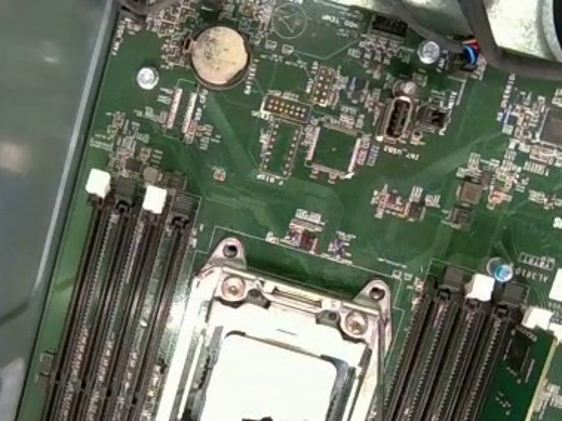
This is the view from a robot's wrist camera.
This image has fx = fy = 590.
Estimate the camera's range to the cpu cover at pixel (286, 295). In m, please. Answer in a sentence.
Its depth is about 0.213 meters.
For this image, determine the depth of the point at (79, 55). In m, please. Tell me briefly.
Roughly 0.193 meters from the viewpoint.
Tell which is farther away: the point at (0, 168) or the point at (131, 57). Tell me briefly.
Farther: the point at (131, 57)
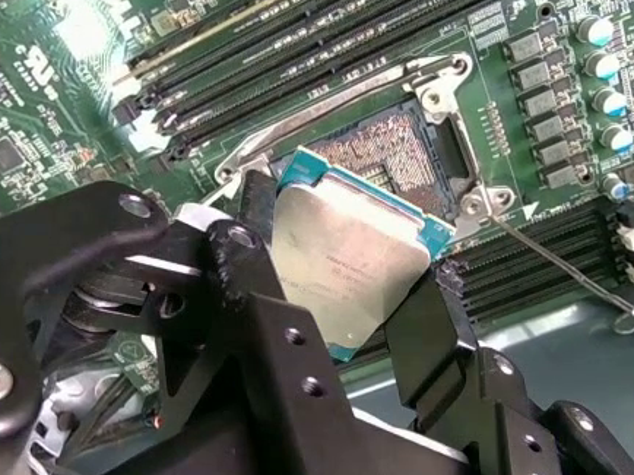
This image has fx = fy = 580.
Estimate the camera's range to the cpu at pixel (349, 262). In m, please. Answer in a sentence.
Its depth is about 0.149 meters.
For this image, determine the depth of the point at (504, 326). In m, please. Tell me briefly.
Roughly 0.264 meters from the viewpoint.
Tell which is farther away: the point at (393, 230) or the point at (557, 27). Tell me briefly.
Farther: the point at (557, 27)
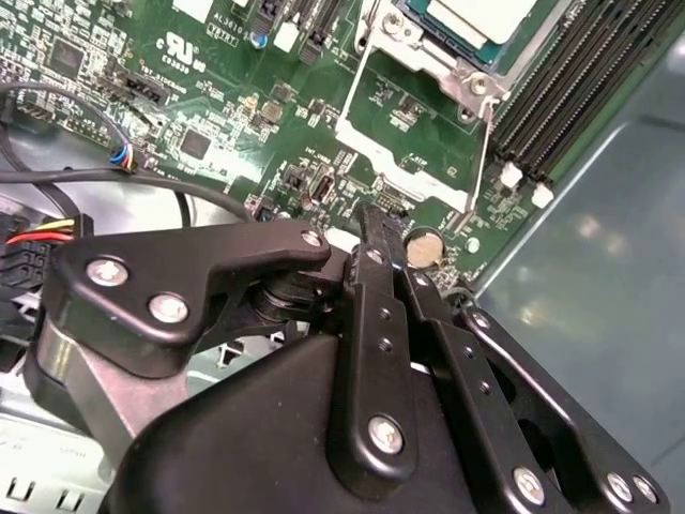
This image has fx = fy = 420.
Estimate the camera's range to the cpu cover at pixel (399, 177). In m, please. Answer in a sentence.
Its depth is about 0.150 meters.
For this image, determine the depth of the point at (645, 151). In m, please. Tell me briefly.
Roughly 0.179 meters from the viewpoint.
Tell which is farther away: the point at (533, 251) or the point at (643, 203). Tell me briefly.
Farther: the point at (533, 251)
